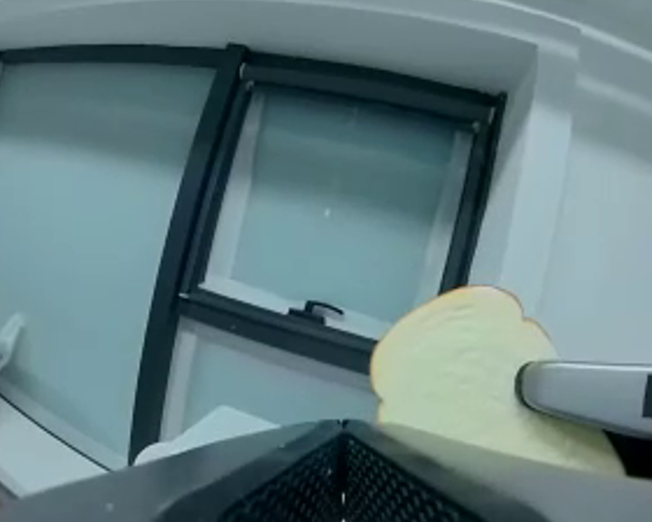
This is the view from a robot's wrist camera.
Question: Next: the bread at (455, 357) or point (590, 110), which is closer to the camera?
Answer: Looks like the bread at (455, 357).

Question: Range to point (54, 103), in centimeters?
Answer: 132.6 centimeters.

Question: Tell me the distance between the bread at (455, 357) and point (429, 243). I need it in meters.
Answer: The distance is about 0.915 meters.

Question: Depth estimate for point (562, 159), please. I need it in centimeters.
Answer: Looks like 67.6 centimeters.

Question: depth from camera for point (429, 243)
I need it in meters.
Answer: About 1.050 meters from the camera.

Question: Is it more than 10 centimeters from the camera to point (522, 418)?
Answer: yes

